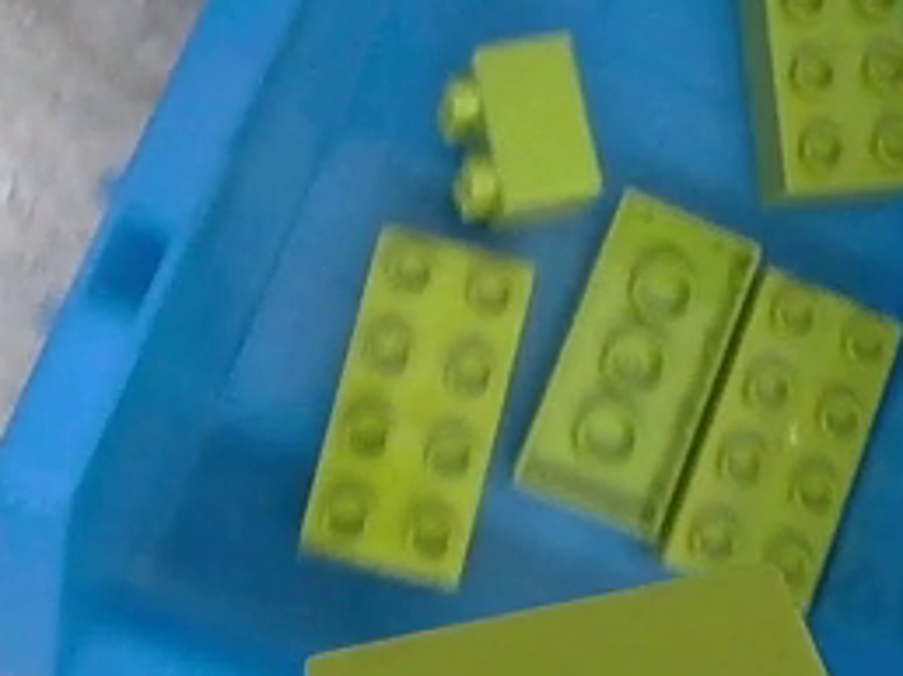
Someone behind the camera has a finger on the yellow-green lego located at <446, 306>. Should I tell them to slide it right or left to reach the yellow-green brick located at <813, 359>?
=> right
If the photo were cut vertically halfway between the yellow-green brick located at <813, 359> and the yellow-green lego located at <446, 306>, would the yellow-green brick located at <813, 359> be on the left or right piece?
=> right
